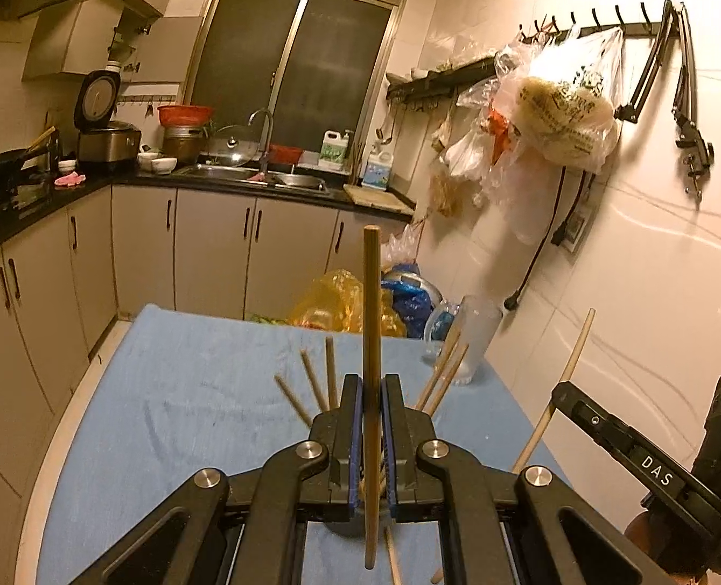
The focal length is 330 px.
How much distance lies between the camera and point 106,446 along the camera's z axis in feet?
0.913

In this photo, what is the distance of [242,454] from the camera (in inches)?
13.73

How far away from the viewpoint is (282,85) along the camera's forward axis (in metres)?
1.647

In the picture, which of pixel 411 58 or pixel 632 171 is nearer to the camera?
pixel 632 171

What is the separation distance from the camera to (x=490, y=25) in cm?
92.5

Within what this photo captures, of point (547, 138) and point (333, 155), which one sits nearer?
point (547, 138)

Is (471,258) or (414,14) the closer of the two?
(471,258)

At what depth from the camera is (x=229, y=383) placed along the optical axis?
1.469 ft

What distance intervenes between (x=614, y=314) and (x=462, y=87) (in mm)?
1021

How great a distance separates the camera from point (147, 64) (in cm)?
127.7

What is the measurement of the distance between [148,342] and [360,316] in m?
0.510

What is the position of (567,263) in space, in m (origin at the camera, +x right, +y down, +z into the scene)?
(0.460, -0.066, 0.632)

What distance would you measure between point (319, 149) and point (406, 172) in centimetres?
61.7

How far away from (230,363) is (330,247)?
108.1 cm

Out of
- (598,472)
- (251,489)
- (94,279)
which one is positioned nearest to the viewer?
(251,489)

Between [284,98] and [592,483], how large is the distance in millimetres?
2171

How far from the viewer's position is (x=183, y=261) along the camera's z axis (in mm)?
1402

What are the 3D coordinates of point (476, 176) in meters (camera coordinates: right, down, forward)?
(0.348, -0.355, 0.919)

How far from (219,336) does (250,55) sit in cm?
181.2

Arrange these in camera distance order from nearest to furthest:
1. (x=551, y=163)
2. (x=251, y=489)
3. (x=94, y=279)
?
(x=251, y=489) < (x=551, y=163) < (x=94, y=279)

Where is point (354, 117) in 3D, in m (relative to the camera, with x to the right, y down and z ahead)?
(-0.046, -1.074, 1.833)

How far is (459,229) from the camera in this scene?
3.626 ft

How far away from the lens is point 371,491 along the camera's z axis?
4.94 inches
